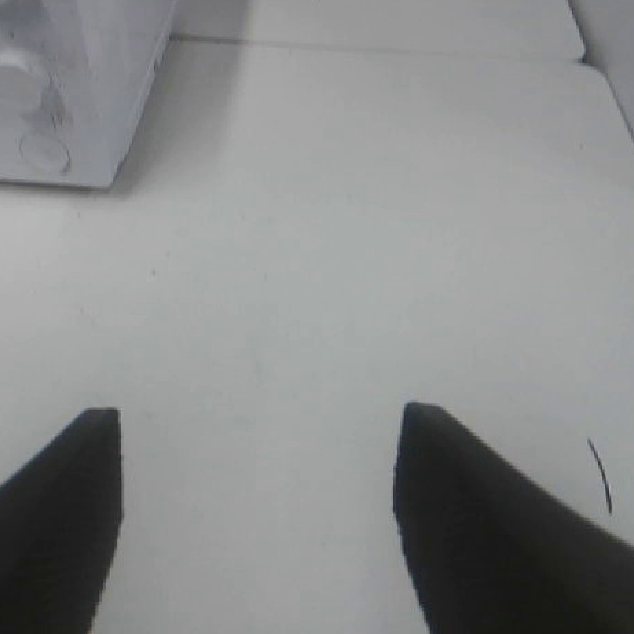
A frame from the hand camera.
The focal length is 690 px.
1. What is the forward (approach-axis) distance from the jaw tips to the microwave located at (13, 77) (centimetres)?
35.6
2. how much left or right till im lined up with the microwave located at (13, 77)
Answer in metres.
0.146 left
